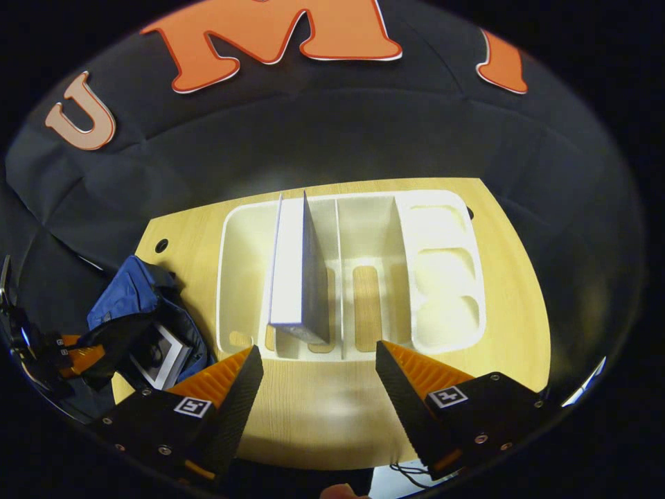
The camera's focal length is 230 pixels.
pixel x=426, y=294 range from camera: 24cm
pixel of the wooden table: x=314, y=409
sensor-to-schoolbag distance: 33cm
